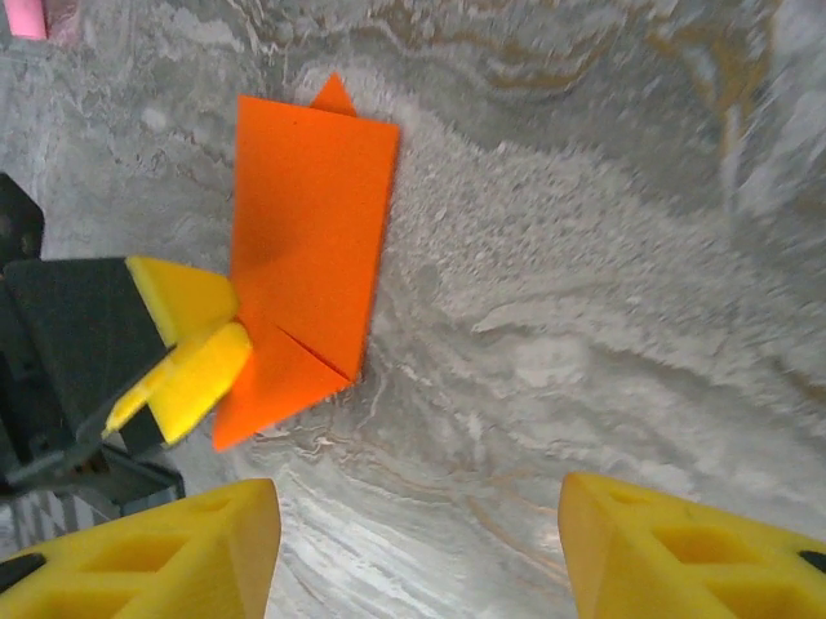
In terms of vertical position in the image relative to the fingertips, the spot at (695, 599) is further down.
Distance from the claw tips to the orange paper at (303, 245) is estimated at 144 millimetres.
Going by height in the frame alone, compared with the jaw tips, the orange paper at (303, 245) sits higher.
